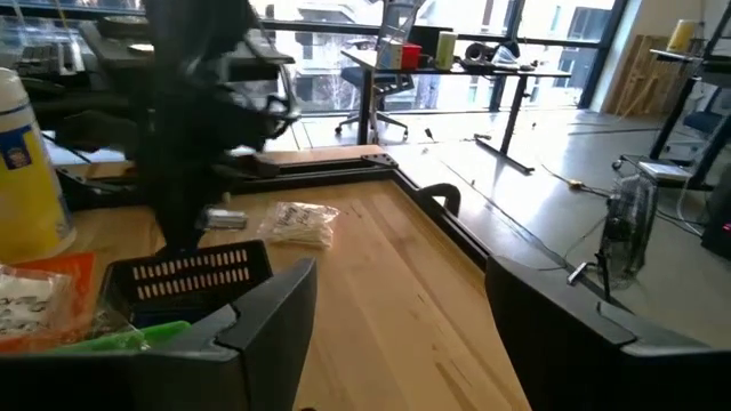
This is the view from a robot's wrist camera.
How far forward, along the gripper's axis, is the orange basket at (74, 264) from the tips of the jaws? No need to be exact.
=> about 0.23 meters
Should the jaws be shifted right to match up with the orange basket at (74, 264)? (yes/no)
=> no
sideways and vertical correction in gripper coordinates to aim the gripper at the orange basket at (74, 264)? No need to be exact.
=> 0.31 meters left, 0.13 meters down
